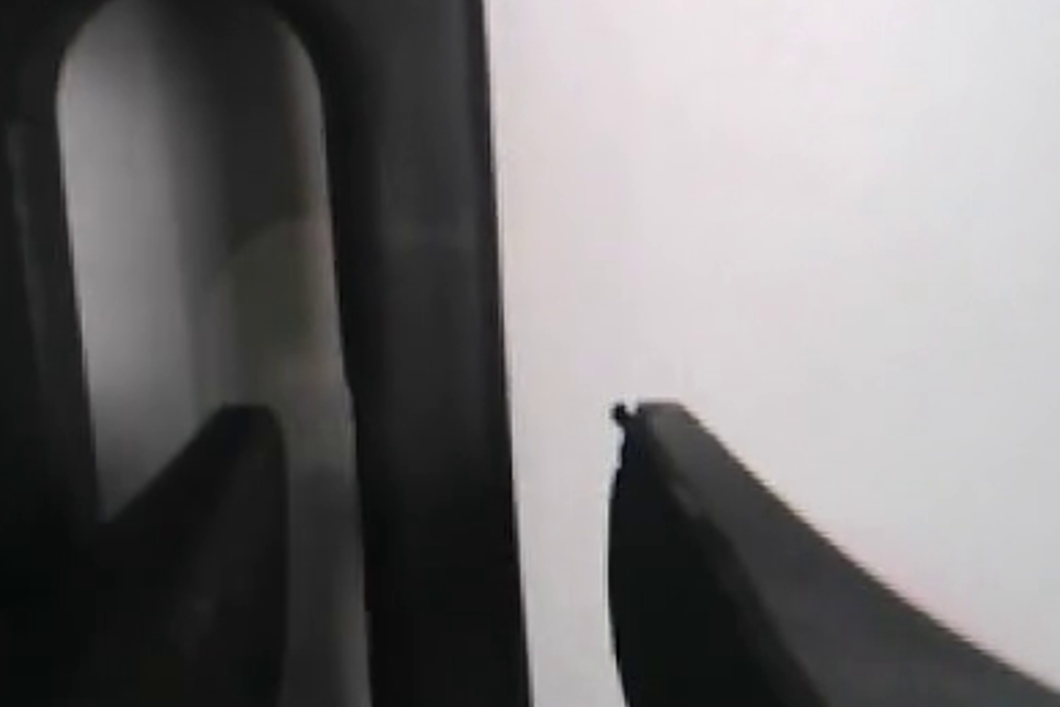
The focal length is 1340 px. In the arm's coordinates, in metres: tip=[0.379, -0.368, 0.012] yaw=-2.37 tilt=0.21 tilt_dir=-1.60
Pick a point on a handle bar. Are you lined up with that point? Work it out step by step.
Handle bar: pixel (414, 152)
Spot straight below the gripper: (460, 559)
Offset right in the picture ≈ -0.005 m
Offset up in the picture ≈ 0.038 m
Picture right, in the arm's axes = (cos(yaw), sin(yaw)) = (cos(-2.37), sin(-2.37)) = (-0.717, -0.697)
Picture up, in the arm's axes = (-sin(yaw), cos(yaw)) = (0.697, -0.717)
Move = offset right × picture right + offset up × picture up = -0.005 × (-0.717, -0.697) + 0.038 × (0.697, -0.717) = (0.030, -0.024) m
New position = tip + move = (0.379, -0.368) + (0.030, -0.024) = (0.409, -0.392) m
Distance to move = √(0.030² + (-0.024)²) = 0.038 m
Lined up (within 0.02 m)? 0.038 ≥ 0.02, so no
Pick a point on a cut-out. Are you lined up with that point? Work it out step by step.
Cut-out: pixel (187, 209)
Spot straight below the gripper: (460, 559)
Offset right in the picture ≈ -0.024 m
Offset up in the picture ≈ 0.025 m
Picture right, in the arm's axes = (cos(yaw), sin(yaw)) = (cos(-2.37), sin(-2.37)) = (-0.717, -0.697)
Picture up, in the arm's axes = (-sin(yaw), cos(yaw)) = (0.697, -0.717)
Move = offset right × picture right + offset up × picture up = -0.024 × (-0.717, -0.697) + 0.025 × (0.697, -0.717) = (0.035, -0.001) m
New position = tip + move = (0.379, -0.368) + (0.035, -0.001) = (0.414, -0.369) m
Distance to move = √(0.035² + (-0.001)²) = 0.035 m
Lined up (within 0.02 m)? 0.035 ≥ 0.02, so no
